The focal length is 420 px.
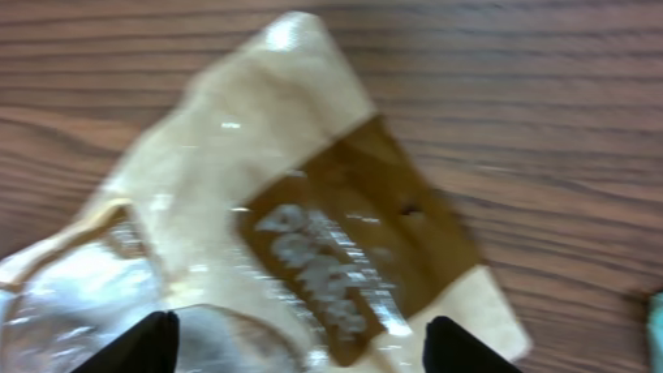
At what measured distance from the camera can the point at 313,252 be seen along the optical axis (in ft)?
0.49

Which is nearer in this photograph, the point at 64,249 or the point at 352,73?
the point at 352,73

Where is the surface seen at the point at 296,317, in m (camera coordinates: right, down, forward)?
(-0.013, 0.047, 0.151)

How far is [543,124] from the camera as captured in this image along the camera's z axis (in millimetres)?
149

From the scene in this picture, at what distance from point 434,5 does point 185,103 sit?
9.5cm

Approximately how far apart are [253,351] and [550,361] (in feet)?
0.39

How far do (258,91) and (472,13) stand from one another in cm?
7.7

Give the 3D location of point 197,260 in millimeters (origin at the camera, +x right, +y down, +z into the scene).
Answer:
(-49, 27, 152)

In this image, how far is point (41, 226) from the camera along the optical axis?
0.588ft

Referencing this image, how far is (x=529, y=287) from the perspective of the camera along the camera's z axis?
6.51 inches

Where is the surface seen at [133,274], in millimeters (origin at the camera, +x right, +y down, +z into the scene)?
(-80, 36, 166)

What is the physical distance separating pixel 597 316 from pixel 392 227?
0.09 metres

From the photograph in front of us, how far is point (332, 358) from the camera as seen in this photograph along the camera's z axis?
0.15 meters

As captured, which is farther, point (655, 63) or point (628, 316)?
point (628, 316)

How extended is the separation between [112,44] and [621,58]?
0.584 ft

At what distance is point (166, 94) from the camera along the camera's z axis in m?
0.16

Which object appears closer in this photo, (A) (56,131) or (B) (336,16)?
(B) (336,16)

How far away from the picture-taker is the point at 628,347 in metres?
0.17

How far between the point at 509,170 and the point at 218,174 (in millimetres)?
103

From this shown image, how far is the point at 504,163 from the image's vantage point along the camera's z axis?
0.504ft

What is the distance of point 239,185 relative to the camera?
145mm
